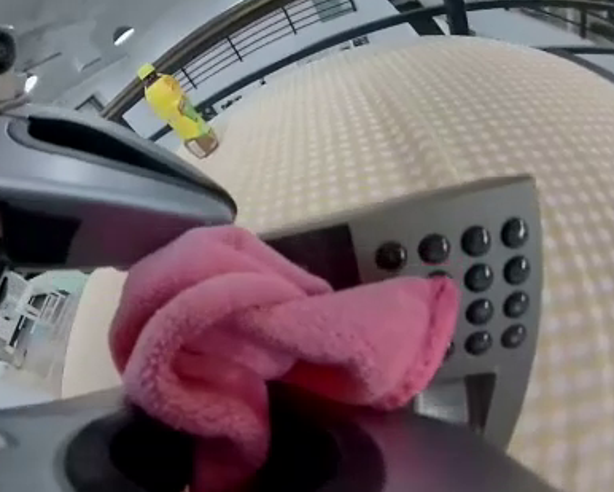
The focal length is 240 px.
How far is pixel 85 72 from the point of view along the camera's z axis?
10.552 feet

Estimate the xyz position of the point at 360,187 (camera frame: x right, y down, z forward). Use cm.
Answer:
(6.2, -6.6, 27.8)

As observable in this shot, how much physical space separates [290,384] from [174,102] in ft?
1.748

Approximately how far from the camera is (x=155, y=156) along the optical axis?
8.3 cm

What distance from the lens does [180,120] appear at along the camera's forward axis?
1.389ft

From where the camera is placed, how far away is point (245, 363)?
2.72 inches

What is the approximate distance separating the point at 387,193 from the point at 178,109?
43.4 centimetres

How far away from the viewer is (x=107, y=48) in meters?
3.420

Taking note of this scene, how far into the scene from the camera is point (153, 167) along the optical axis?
8.3 centimetres

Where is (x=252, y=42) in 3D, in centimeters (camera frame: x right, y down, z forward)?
(-122.2, -608.0, 581.6)

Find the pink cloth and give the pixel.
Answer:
(245, 322)

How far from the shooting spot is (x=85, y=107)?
4246 millimetres

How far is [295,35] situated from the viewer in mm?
5774
